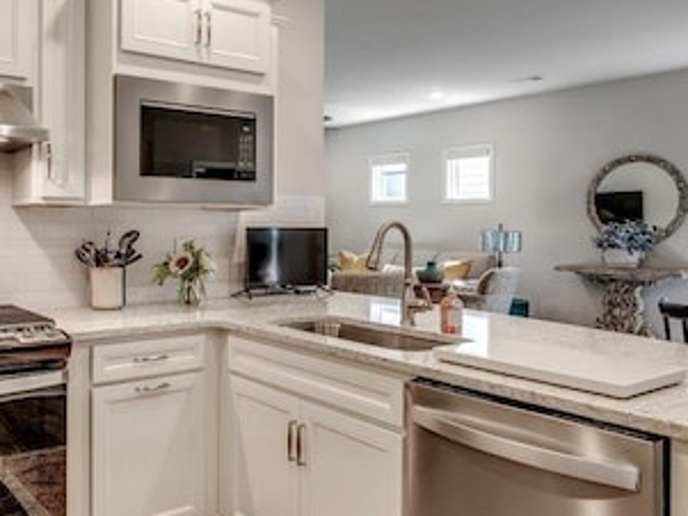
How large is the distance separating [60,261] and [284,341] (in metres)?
1.17

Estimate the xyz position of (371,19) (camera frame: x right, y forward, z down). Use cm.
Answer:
(17, 502, -175)

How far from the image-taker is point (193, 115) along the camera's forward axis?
9.30 ft

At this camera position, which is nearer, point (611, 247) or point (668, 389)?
point (668, 389)

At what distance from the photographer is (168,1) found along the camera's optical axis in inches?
106

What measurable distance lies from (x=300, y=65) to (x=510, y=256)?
535cm

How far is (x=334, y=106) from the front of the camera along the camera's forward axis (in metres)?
8.71

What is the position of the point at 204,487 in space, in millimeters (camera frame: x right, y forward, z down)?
(-582, 2757, 944)

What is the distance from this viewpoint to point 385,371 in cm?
208

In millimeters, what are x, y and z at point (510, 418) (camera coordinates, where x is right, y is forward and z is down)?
(382, 1785, 387)

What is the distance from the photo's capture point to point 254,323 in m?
2.64

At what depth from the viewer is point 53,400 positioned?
7.24 feet

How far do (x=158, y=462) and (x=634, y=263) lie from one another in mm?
5992

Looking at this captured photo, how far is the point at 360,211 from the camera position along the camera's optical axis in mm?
10259

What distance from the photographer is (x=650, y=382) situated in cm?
175

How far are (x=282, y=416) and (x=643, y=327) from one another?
5831mm

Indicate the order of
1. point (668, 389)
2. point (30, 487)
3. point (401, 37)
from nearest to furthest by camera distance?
point (668, 389)
point (30, 487)
point (401, 37)

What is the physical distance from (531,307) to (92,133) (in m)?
6.70

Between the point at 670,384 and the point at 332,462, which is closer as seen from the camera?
the point at 670,384

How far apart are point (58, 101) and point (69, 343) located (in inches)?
40.5

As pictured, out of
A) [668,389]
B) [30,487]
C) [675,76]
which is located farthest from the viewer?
[675,76]

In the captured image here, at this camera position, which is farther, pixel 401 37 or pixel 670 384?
pixel 401 37

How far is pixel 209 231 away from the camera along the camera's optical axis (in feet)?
11.2
